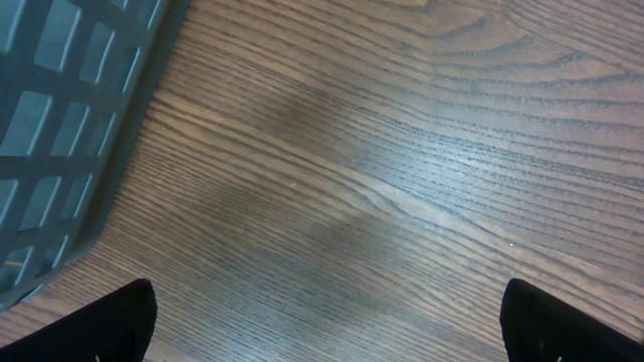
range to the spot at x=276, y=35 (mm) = 214
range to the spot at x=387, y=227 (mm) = 214
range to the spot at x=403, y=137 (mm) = 211
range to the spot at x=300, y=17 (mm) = 212
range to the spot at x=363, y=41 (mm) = 211
